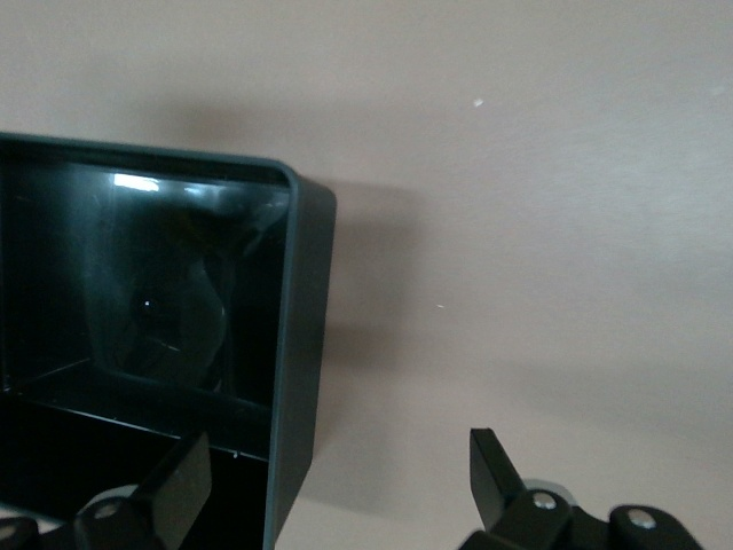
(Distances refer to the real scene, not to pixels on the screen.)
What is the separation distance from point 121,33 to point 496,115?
283 mm

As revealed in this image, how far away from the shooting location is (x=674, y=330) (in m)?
0.278

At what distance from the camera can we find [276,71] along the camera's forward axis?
0.309 meters

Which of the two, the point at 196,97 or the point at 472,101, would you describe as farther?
the point at 196,97

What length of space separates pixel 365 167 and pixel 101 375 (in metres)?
0.285

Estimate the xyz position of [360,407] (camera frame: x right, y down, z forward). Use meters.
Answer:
(-0.007, 0.098, 0.333)

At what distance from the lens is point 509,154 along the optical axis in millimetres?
284

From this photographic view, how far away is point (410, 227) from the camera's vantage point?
30.5cm

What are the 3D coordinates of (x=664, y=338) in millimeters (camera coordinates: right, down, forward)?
(189, 39, 280)

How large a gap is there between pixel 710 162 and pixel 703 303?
0.280 feet

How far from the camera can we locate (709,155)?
26.0 cm

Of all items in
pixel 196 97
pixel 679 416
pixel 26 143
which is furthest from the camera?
pixel 196 97

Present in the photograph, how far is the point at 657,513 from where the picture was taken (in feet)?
0.316

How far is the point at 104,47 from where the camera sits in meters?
0.335

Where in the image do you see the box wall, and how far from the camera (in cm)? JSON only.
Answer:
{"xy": [301, 331], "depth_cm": 26.3}

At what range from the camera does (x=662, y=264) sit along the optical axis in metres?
0.274

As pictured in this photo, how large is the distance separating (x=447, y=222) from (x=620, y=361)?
0.476 feet

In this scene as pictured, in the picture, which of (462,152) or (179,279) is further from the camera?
(179,279)
